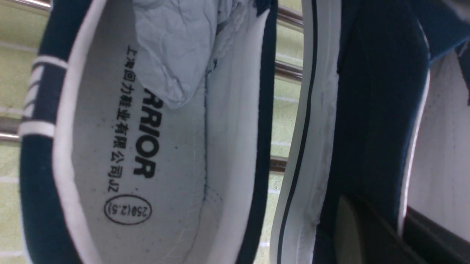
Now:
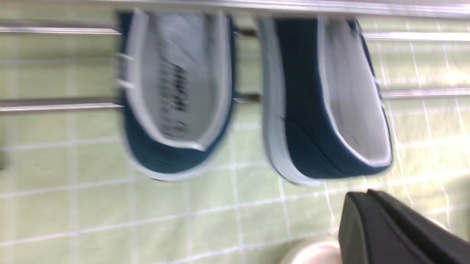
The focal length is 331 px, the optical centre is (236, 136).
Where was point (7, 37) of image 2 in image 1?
out of view
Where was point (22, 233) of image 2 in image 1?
out of view
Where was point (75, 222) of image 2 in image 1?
out of view
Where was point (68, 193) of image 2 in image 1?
out of view
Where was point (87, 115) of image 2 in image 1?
out of view
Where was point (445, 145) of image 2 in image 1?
hidden
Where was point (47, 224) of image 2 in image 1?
out of view
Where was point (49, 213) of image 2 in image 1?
out of view
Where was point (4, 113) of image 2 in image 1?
out of view
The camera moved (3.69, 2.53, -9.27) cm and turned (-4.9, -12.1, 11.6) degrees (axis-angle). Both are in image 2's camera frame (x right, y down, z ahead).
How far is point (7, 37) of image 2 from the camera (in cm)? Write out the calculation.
In image 1: out of view, so can't triangulate
Depth by eye ≈ 30.1 cm
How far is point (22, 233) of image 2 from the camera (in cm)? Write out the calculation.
In image 1: out of view, so can't triangulate
Depth by eye ≈ 27.3 cm
